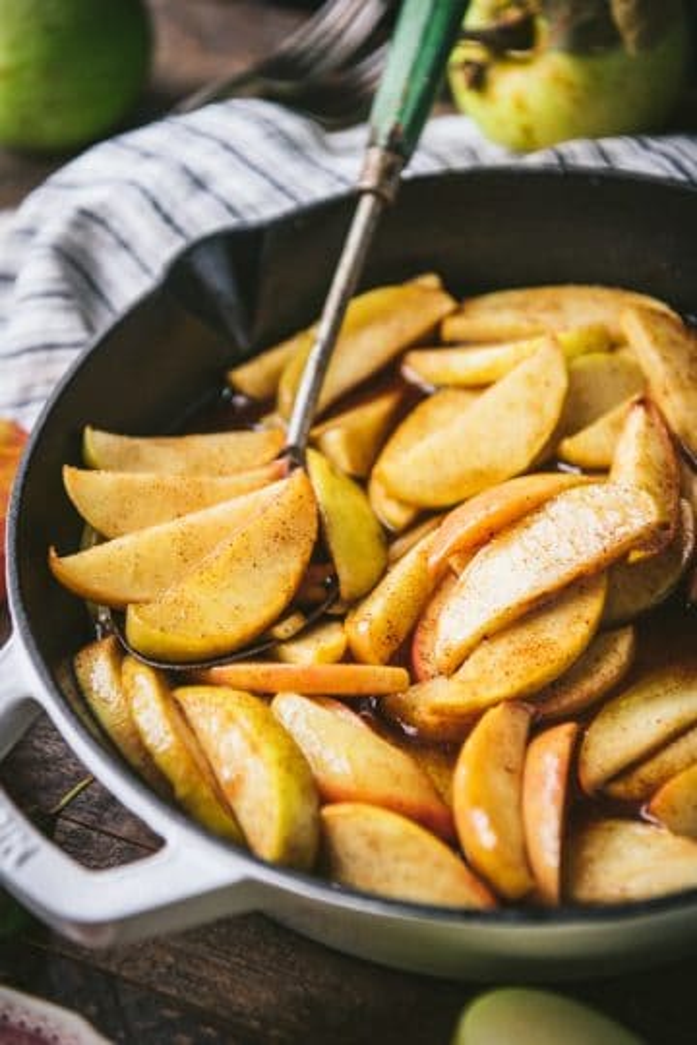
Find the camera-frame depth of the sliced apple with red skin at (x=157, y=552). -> 20.7 inches
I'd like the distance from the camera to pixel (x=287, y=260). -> 23.8 inches
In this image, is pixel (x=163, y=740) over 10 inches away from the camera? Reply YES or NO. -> YES
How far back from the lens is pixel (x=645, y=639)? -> 20.4 inches
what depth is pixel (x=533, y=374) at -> 21.8 inches
